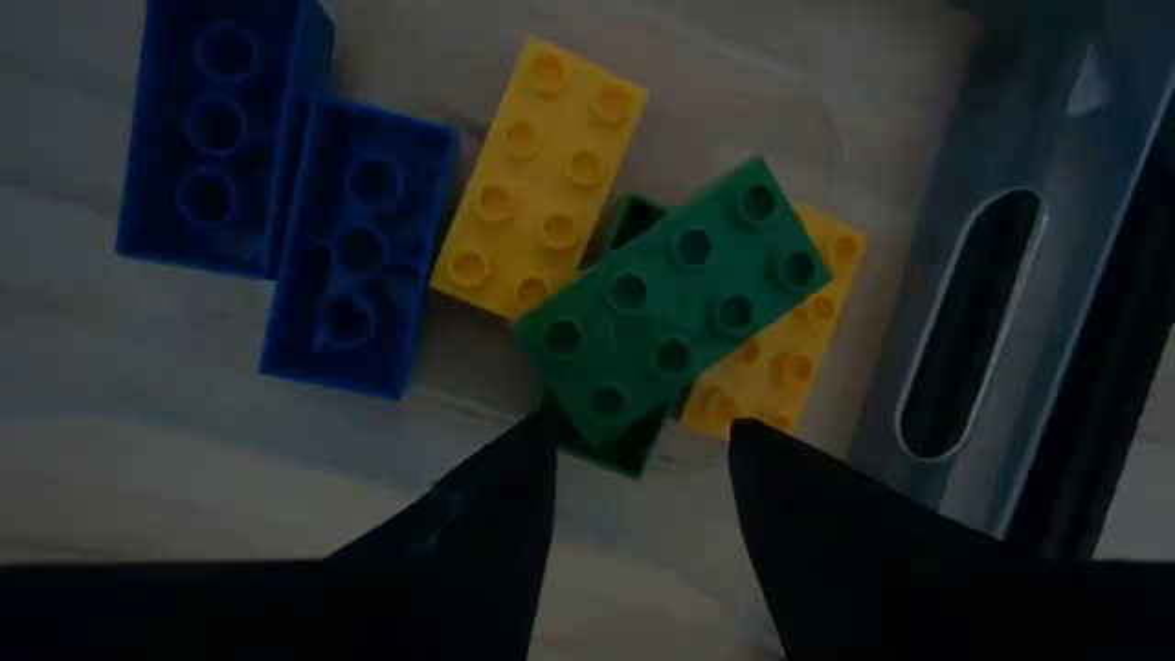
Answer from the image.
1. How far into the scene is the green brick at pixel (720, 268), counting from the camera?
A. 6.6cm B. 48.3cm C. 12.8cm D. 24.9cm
C. 12.8cm
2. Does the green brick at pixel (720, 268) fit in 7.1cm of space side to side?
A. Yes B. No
A. Yes
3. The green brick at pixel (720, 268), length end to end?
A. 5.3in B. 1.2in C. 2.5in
C. 2.5in
